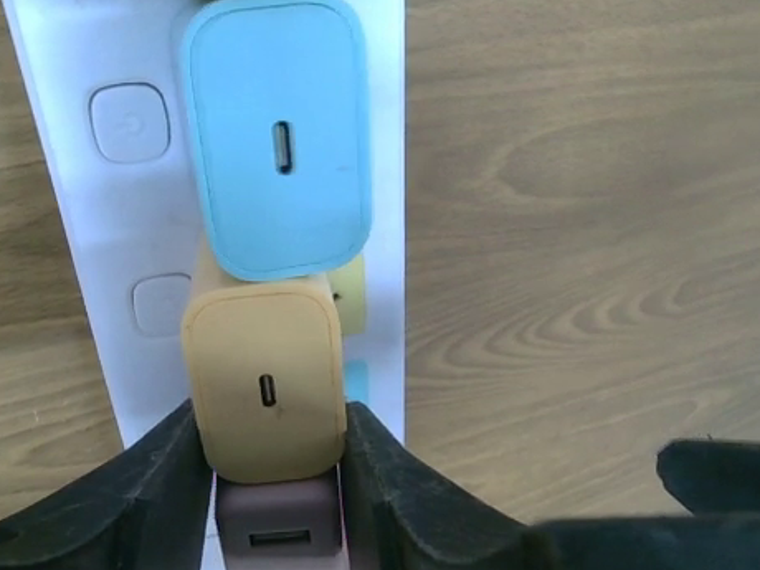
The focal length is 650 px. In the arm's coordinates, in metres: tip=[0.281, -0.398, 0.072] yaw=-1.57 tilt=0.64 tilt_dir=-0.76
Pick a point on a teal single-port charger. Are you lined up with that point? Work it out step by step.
Teal single-port charger: pixel (271, 61)
Going straight down, the gripper lands at: (275, 413)
Gap right in the picture ~ -0.009 m
Gap up in the picture ~ 0.075 m
Picture right, in the arm's axes = (cos(yaw), sin(yaw)) = (cos(-1.57), sin(-1.57)) = (0.001, -1.000)
Picture up, in the arm's axes = (-sin(yaw), cos(yaw)) = (1.000, 0.001)
Move = gap right * picture right + gap up * picture up = -0.009 * (0.001, -1.000) + 0.075 * (1.000, 0.001) = (0.075, 0.009) m
Target = tip + move = (0.281, -0.398) + (0.075, 0.009) = (0.356, -0.389) m
Length of the move = sqrt(0.075**2 + 0.009**2) = 0.076 m
Lined up (within 0.02 m)? 0.076 >= 0.02, so no
